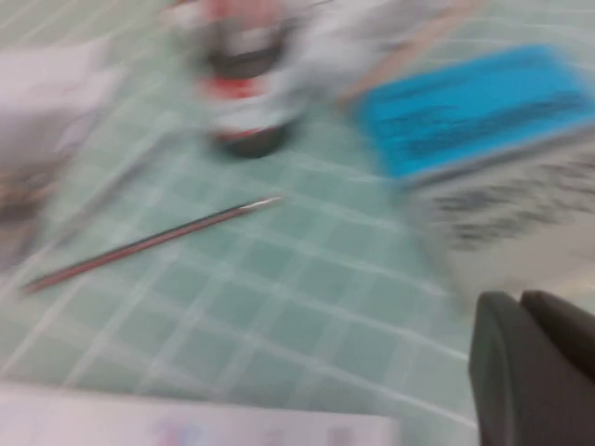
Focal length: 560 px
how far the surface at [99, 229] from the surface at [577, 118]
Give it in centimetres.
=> 39.8
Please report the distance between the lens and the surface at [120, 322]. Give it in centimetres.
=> 39.9
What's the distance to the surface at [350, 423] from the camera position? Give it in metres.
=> 0.324
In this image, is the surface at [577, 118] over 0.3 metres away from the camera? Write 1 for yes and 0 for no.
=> 1
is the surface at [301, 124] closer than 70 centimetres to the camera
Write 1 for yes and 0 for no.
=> 1
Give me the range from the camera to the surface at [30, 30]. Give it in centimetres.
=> 68.4
